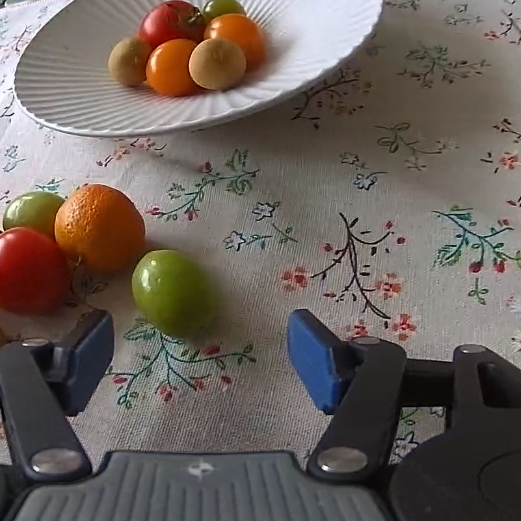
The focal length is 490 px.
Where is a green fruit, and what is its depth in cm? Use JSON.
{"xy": [175, 294], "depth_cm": 15.8}
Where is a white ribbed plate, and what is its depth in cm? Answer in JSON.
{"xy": [316, 1], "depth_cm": 24.9}
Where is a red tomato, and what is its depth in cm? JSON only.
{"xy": [26, 274], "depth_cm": 17.7}
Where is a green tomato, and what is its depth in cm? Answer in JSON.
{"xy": [218, 7], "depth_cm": 26.2}
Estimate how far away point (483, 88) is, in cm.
21.8
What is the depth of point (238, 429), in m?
0.145
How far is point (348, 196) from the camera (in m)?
0.193
